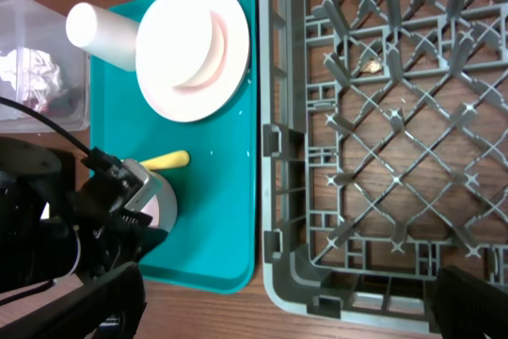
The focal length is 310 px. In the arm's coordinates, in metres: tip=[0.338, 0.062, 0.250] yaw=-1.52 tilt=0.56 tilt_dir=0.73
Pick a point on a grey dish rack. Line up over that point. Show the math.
Grey dish rack: at (444, 33)
Where the gripper would land: (372, 200)
Error right in the picture ≈ 0.068 m
Error up in the picture ≈ 0.169 m
Picture right, in the arm's axes = (cos(yaw), sin(yaw)) = (cos(-1.52), sin(-1.52)) = (0.051, -0.999)
Picture up, in the arm's axes = (-sin(yaw), cos(yaw)) = (0.999, 0.051)
Move = error right * picture right + error up * picture up = 0.068 * (0.051, -0.999) + 0.169 * (0.999, 0.051) = (0.172, -0.059) m
New position = tip + move = (0.338, 0.062) + (0.172, -0.059) = (0.510, 0.003) m
Distance to move = sqrt(0.172^2 + (-0.059)^2) = 0.182 m
Already lined up (within 0.02 m)? 0.182 >= 0.02, so no
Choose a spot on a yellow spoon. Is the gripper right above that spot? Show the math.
Yellow spoon: at (176, 159)
Where the gripper would land: (372, 200)
Error right in the picture ≈ -0.261 m
Error up in the picture ≈ 0.044 m
Picture right, in the arm's axes = (cos(yaw), sin(yaw)) = (cos(-1.52), sin(-1.52)) = (0.051, -0.999)
Picture up, in the arm's axes = (-sin(yaw), cos(yaw)) = (0.999, 0.051)
Move = error right * picture right + error up * picture up = -0.261 * (0.051, -0.999) + 0.044 * (0.999, 0.051) = (0.031, 0.263) m
New position = tip + move = (0.338, 0.062) + (0.031, 0.263) = (0.369, 0.325) m
Distance to move = sqrt(0.031^2 + 0.263^2) = 0.265 m
Lined up (within 0.02 m)? 0.265 >= 0.02, so no
